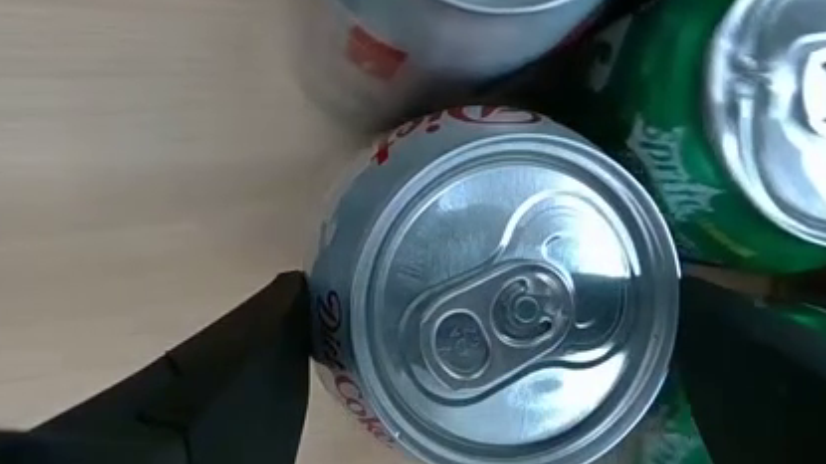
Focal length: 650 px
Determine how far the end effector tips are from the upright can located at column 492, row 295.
1.6 cm.

